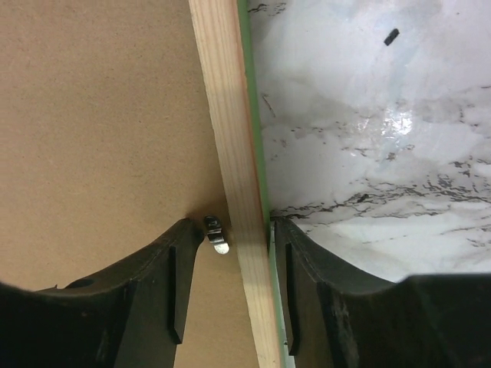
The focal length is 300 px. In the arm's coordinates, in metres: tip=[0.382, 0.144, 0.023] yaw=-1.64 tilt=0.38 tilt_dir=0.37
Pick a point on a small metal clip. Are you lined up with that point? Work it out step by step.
Small metal clip: pixel (212, 222)
Spot straight below the gripper: (235, 225)
Offset right in the picture ≈ -0.012 m
Offset up in the picture ≈ 0.000 m
Picture right, in the arm's axes = (cos(yaw), sin(yaw)) = (cos(-1.64), sin(-1.64)) = (-0.069, -0.998)
Picture up, in the arm's axes = (-sin(yaw), cos(yaw)) = (0.998, -0.069)
Move = offset right · picture right + offset up · picture up = -0.012 · (-0.069, -0.998) + 0.000 · (0.998, -0.069) = (0.001, 0.012) m
Target = tip + move = (0.382, 0.144) + (0.001, 0.012) = (0.383, 0.156) m
Length of the move = √(0.001² + 0.012²) = 0.012 m
Lined up (within 0.02 m)? 0.012 < 0.02, so yes
